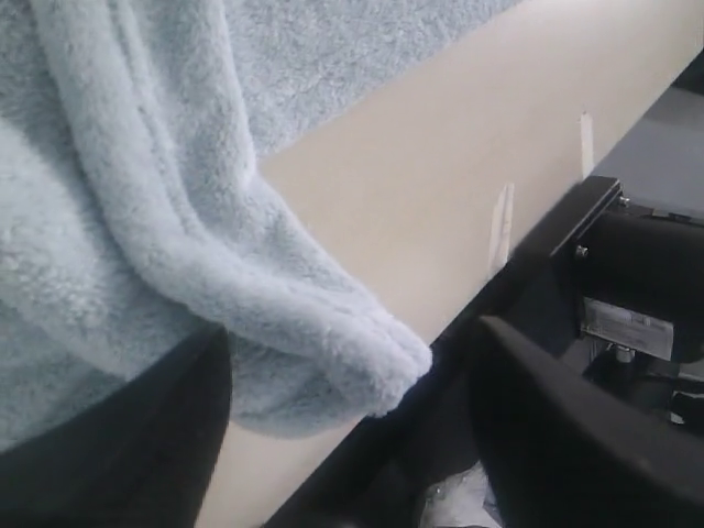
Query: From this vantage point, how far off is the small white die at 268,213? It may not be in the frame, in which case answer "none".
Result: none
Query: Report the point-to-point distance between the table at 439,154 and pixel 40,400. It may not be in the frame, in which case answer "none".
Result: 21.4 cm
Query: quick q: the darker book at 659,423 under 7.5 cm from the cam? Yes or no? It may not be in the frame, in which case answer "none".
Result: none
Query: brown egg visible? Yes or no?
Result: No
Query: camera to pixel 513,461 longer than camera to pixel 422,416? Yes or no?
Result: No
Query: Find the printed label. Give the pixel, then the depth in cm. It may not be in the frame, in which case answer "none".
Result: 627,326, 37.9 cm
